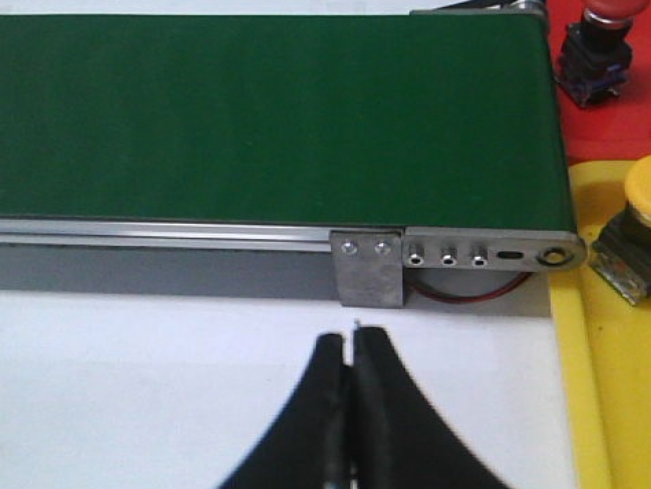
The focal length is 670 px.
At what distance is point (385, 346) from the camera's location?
106 mm

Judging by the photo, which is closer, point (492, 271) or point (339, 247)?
point (339, 247)

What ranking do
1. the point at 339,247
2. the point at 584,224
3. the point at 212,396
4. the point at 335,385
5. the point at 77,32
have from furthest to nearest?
the point at 77,32 → the point at 584,224 → the point at 212,396 → the point at 339,247 → the point at 335,385

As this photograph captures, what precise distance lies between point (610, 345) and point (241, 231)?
0.190m

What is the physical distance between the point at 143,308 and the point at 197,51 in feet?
0.482

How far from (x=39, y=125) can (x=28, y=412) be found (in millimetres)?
146

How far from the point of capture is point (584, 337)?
313mm

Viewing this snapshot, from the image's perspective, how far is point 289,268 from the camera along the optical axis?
38.2cm

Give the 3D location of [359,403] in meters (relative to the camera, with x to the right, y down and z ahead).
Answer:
(0.004, 0.021, 0.090)

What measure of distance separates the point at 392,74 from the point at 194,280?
0.158 m

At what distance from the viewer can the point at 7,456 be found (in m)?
0.338

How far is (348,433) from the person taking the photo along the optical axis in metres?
0.086

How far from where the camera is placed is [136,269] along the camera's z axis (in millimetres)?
390

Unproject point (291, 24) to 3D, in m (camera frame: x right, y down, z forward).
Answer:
(-0.020, -0.129, 0.389)

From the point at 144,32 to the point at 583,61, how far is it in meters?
0.264

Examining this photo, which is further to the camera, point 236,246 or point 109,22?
point 109,22

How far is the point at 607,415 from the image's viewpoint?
1.046 feet

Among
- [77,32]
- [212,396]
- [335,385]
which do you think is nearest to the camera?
[335,385]

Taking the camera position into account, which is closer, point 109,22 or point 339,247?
point 339,247

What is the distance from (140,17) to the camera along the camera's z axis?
0.403 m

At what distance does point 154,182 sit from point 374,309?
13.1 centimetres

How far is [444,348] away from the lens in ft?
1.137

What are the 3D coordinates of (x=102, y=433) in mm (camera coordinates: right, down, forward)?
(-108, 91, 340)
